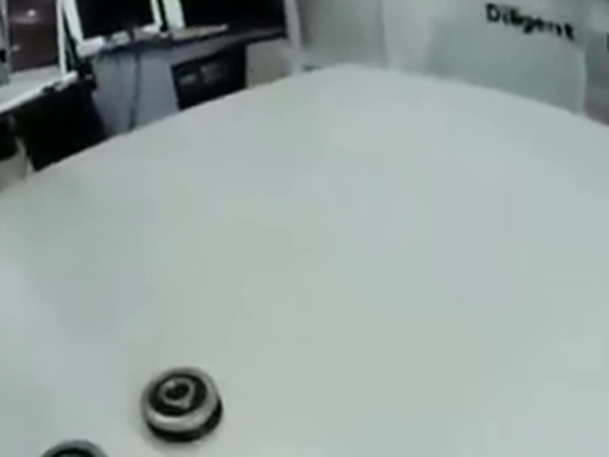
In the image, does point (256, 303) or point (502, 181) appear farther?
point (502, 181)

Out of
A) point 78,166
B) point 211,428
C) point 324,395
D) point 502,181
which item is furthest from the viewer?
point 78,166

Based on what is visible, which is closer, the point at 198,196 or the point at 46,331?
the point at 46,331

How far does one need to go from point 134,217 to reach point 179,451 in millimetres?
285

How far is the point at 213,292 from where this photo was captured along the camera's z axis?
328mm

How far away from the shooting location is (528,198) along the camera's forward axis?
48.4 centimetres

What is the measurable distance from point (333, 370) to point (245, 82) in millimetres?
2259

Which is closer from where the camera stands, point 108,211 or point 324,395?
point 324,395

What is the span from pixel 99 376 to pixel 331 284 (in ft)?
0.586

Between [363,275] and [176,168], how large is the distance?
31.0 centimetres

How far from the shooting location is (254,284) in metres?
0.336

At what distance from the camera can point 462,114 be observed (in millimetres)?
773

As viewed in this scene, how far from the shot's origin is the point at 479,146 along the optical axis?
24.67 inches

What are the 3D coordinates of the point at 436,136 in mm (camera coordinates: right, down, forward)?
(203, -139, 654)

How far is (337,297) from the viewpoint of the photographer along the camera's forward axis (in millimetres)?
325

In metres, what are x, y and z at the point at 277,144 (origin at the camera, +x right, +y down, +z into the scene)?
(-0.033, -0.113, 0.610)

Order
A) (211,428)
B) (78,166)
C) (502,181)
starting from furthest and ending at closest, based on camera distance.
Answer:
(78,166)
(502,181)
(211,428)

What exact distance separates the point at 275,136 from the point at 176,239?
0.963 feet

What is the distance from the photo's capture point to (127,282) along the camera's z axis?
339 mm

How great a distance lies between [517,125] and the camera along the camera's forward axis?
0.750 m

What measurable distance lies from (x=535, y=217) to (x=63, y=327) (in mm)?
463

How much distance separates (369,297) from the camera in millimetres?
325

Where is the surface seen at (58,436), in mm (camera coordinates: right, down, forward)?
(-134, 117, 207)
